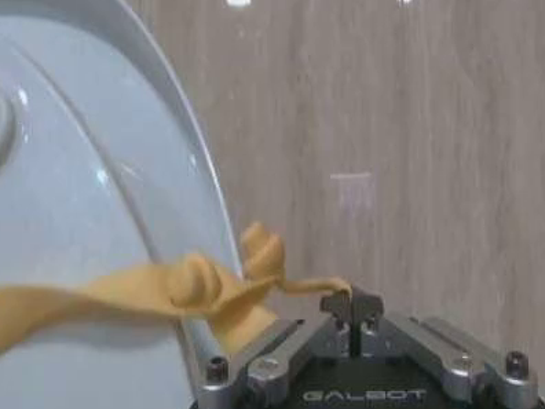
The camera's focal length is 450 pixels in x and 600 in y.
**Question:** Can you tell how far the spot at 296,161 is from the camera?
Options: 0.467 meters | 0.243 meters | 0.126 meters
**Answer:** 0.467 meters

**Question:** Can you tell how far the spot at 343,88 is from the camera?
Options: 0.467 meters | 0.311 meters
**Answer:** 0.467 meters

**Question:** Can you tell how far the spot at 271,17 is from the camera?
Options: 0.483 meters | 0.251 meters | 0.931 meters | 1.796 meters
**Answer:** 0.483 meters

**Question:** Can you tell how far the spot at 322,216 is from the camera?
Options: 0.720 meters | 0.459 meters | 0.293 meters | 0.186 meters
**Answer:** 0.459 meters

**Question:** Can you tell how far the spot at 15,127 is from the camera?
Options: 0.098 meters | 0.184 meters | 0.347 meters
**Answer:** 0.184 meters

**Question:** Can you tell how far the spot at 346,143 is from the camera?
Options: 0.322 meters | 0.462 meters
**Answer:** 0.462 meters

